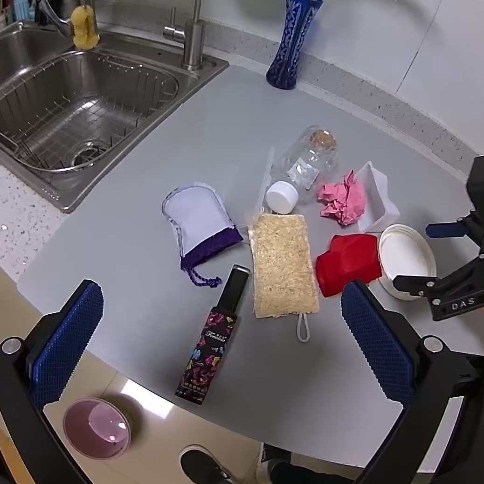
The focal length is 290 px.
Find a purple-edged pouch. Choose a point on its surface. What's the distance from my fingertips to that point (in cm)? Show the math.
Where the fingertips would meet: at (222, 278), depth: about 13.1 cm
Purple-edged pouch: at (202, 222), depth: about 25.8 cm
Forward = object depth - fingertip depth = 25.8 - 13.1 = 12.7 cm
Right of the fingertips: about -1.9 cm
Down from the fingertips: about -1.8 cm
Straight-line distance = sqrt(forward^2 + right^2 + down^2) = sqrt(12.7^2 + (-1.9)^2 + (-1.8)^2) = 13.0 cm
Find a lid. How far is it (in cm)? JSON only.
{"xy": [407, 259], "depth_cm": 29.5}
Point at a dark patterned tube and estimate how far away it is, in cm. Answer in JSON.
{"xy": [213, 343], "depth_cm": 20.6}
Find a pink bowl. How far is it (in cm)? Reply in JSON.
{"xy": [97, 434], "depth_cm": 66.2}
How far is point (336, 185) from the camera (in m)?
0.313
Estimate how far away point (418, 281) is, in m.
0.217
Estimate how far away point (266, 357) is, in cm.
22.4
